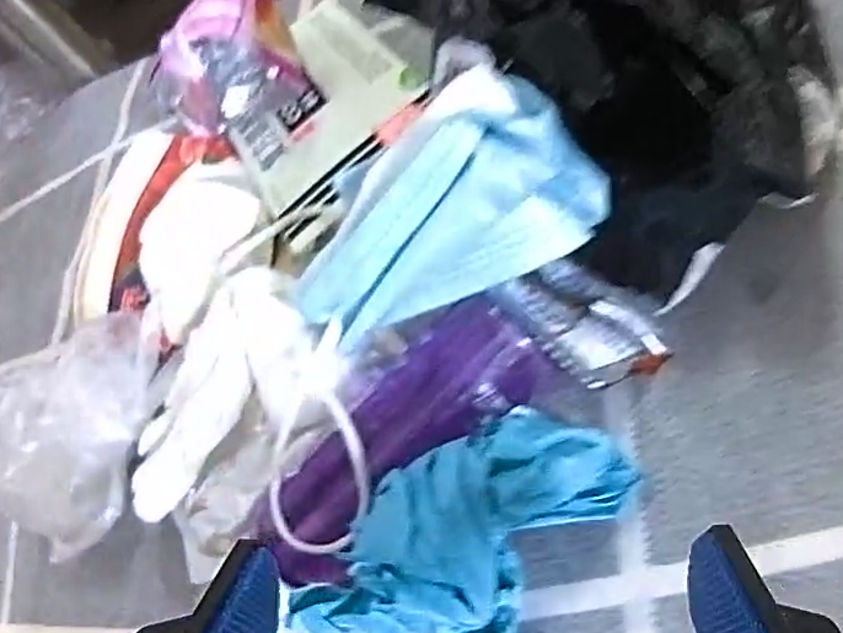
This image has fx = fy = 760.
* **gripper opening for the blue face mask:** 41mm
* **estimated depth of the blue face mask:** 166mm
* **longest extent of the blue face mask:** 77mm
